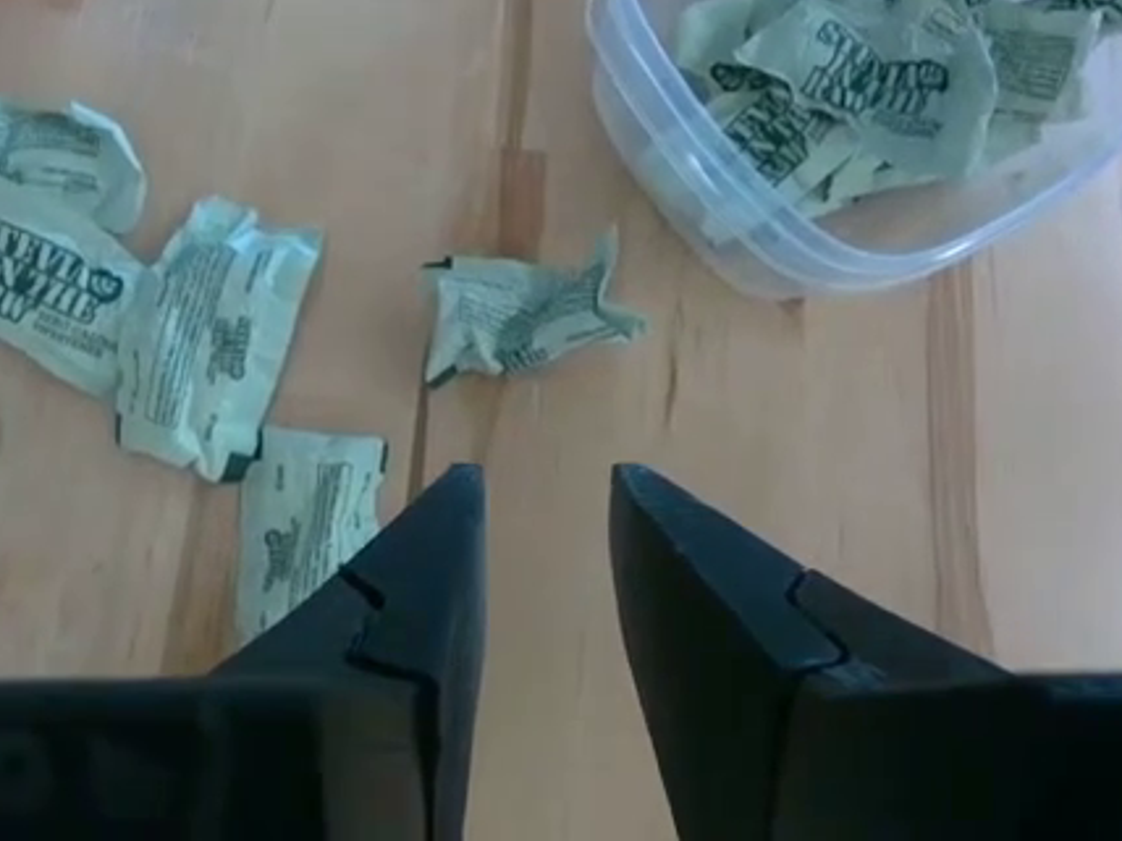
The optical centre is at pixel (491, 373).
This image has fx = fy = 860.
If the camera's axes are x forward, y left, z up, what are the coordinates of the loose packets relative to the camera, in mm?
[171, 54, 8]

